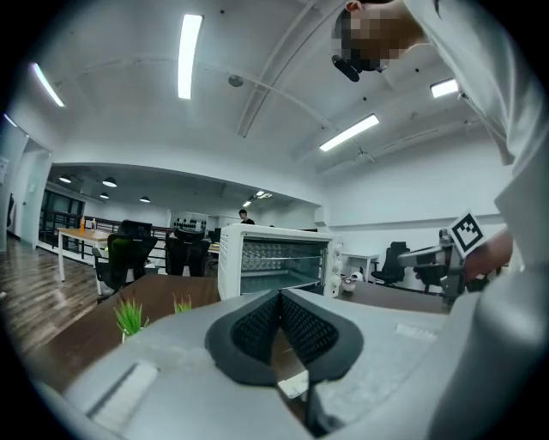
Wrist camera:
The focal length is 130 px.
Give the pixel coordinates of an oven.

(274, 262)

